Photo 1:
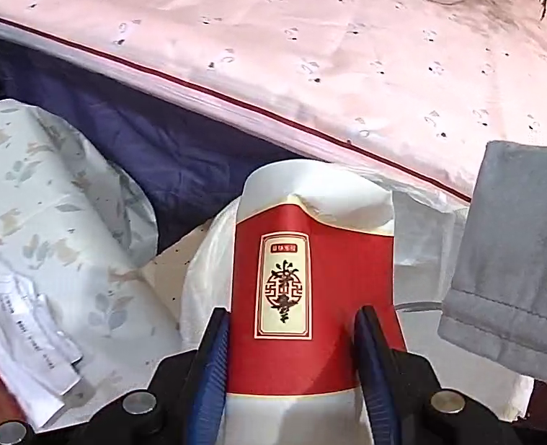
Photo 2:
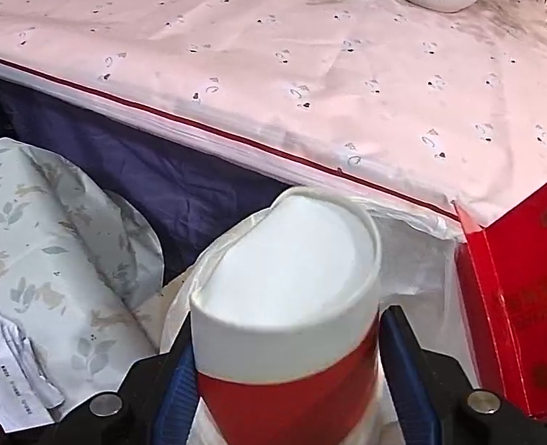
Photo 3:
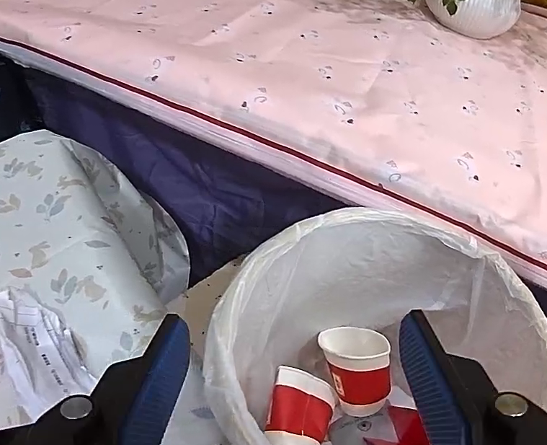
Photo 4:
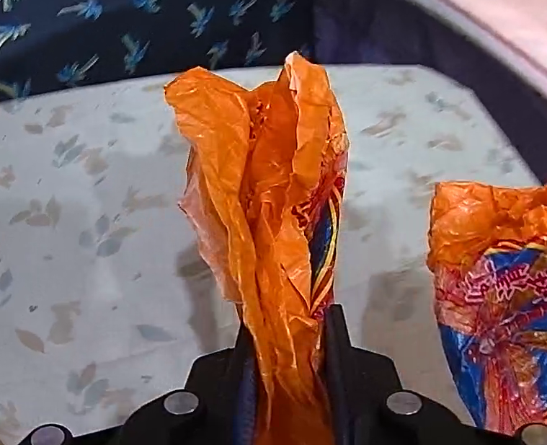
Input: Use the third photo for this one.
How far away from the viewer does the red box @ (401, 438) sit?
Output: 15.8 inches.
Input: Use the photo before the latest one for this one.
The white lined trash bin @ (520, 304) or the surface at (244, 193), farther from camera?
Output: The surface at (244, 193).
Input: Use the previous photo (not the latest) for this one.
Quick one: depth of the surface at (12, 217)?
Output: 13.0 inches.
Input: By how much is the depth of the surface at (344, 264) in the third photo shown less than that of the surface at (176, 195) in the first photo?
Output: 14.3 inches.
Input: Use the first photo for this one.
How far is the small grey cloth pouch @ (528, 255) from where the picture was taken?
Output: 5.9 inches.
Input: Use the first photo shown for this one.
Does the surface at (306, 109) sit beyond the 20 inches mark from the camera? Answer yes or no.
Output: No.
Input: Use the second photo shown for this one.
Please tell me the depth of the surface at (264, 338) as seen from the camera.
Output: 3.6 inches.
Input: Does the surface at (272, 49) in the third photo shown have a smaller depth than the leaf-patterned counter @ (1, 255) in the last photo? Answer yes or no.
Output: No.
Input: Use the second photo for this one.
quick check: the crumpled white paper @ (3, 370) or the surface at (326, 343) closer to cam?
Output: The surface at (326, 343).
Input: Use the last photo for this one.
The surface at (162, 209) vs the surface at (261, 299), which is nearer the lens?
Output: The surface at (261, 299).
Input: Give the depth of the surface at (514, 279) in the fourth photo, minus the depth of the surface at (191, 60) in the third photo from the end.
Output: -11.1 inches.
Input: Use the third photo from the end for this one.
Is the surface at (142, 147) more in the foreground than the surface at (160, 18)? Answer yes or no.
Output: No.
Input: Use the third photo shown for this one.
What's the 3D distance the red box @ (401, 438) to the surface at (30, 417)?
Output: 13.6 inches.
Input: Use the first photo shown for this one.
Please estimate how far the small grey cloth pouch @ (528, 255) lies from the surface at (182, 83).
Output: 12.8 inches.
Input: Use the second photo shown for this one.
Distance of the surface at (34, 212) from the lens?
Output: 13.0 inches.
